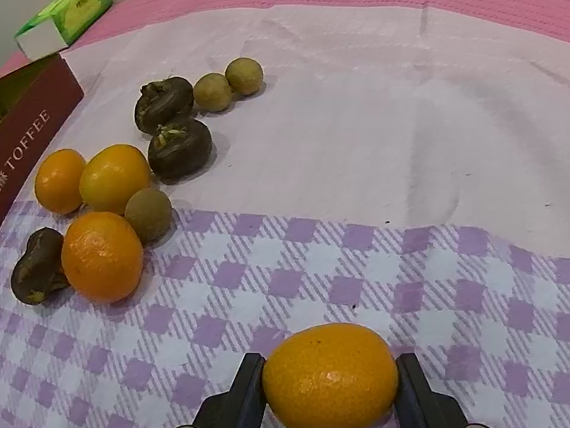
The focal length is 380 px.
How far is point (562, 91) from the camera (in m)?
0.202
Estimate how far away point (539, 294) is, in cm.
14.1
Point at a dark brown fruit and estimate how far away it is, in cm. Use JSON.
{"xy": [181, 146], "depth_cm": 17.6}
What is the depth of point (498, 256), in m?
0.144
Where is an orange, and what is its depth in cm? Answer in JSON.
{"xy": [330, 380], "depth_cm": 9.7}
